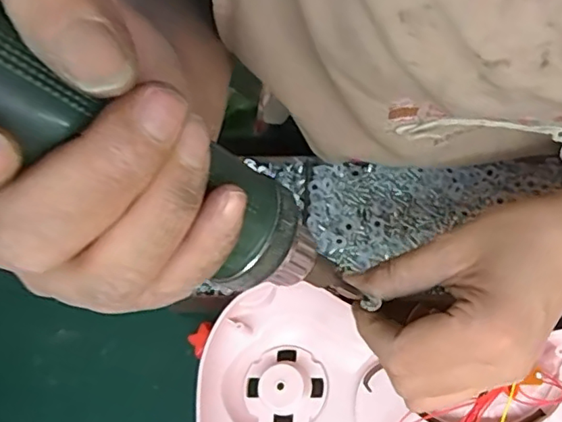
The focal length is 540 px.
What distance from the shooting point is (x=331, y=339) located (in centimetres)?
35.0

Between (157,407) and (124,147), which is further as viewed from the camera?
(157,407)

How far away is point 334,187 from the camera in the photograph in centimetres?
38.1

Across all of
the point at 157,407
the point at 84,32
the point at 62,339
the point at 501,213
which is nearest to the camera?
the point at 84,32

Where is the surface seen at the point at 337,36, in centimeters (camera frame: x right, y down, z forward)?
(2.7, -7.3, 24.6)

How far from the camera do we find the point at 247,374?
0.35 metres

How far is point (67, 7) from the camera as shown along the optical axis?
0.464 feet

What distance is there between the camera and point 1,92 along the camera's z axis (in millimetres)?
144

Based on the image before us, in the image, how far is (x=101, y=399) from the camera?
0.41 meters

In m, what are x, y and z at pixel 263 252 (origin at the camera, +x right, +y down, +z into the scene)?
(-0.004, 0.015, 0.188)

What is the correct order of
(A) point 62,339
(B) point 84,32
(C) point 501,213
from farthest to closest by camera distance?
(A) point 62,339 > (C) point 501,213 > (B) point 84,32

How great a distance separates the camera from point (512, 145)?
331 millimetres

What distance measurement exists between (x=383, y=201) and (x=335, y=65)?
135 millimetres

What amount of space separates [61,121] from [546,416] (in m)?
0.30

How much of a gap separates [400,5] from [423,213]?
173 mm

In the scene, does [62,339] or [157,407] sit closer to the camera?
[157,407]

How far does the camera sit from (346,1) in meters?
0.23

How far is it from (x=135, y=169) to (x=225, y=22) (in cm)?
16.3

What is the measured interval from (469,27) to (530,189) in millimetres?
173

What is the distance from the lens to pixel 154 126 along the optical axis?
149 millimetres

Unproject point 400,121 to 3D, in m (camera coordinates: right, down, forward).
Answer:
(0.065, -0.047, 0.289)

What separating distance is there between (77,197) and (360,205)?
25.1cm
